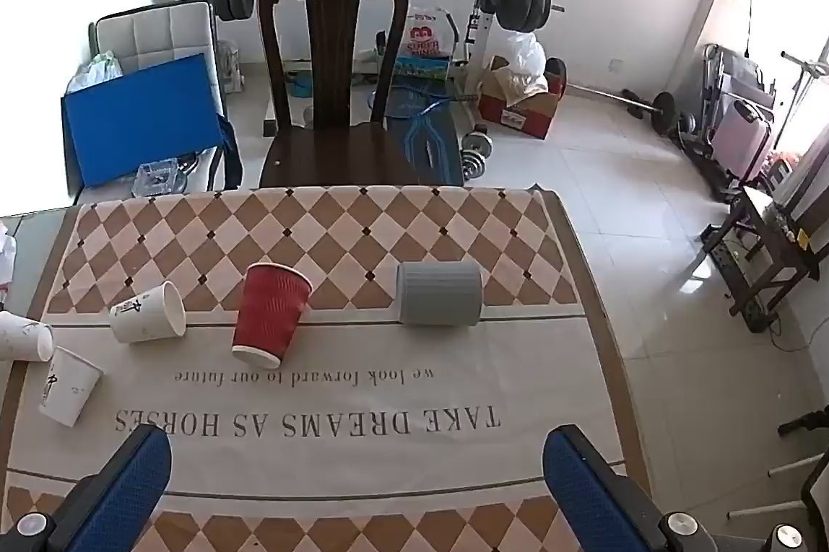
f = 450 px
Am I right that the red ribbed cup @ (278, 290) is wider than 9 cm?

no

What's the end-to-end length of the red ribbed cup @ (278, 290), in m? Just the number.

0.125

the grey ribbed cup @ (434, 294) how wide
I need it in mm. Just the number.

107

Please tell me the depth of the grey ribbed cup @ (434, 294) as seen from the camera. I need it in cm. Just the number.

54.2

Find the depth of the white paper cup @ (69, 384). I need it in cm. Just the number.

47.1

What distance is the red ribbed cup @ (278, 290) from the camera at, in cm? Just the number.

53.4

